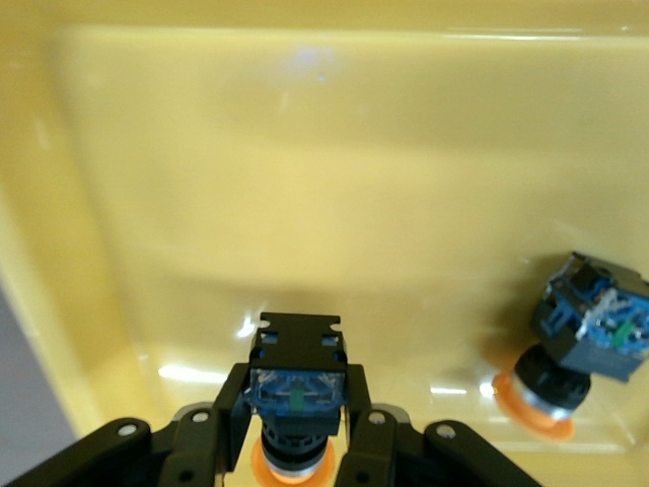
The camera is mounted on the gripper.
The camera is separated from the surface at [613, 33] by 127 mm.
Seen from the camera, of the surface at [164, 401] and the surface at [584, 166] the further one is the surface at [164, 401].
In the real scene, the surface at [164, 401] and the surface at [584, 166] are separated by 233 mm, point to point.
Measured from the camera, the surface at [605, 361] is 160 mm away.
From the lens, the surface at [200, 370] is about 207 mm away.
